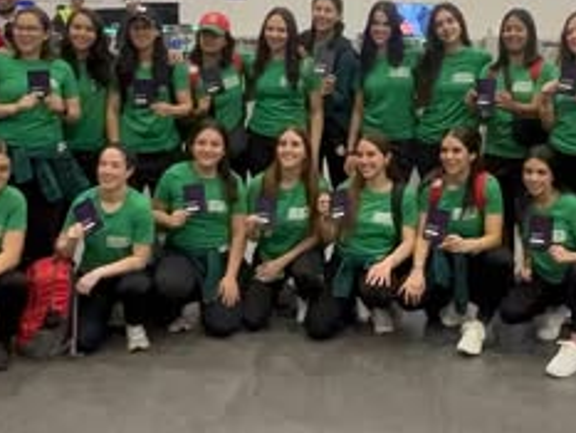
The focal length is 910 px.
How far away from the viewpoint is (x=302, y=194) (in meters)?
4.15

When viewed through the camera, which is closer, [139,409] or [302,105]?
[139,409]

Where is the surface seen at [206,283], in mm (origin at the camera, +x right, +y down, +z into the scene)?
(-359, 293, 4142)

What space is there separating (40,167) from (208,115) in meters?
0.89

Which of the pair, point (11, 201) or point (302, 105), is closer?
point (11, 201)

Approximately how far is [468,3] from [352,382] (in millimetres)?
8897

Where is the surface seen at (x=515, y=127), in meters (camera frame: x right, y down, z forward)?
(1.06, -0.41, 4.15)

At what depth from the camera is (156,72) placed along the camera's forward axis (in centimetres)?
439

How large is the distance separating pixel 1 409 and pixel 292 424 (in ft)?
3.47

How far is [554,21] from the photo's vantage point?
1143cm

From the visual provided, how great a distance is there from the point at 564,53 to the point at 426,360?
1465 mm

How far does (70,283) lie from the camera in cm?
388

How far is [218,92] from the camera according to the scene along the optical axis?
180 inches

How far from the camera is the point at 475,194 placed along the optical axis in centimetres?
395

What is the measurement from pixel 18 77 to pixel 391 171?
1688 mm

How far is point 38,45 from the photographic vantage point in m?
4.02

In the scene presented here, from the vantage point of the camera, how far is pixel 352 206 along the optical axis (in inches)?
158

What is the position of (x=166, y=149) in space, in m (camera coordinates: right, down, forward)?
(-0.58, -0.33, 4.46)

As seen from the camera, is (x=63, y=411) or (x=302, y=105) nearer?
(x=63, y=411)

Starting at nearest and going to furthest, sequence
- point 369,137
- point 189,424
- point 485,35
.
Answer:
point 189,424
point 369,137
point 485,35

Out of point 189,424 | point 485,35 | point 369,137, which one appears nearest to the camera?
point 189,424

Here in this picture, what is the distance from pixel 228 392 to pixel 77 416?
545 millimetres

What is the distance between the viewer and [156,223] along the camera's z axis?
409 cm
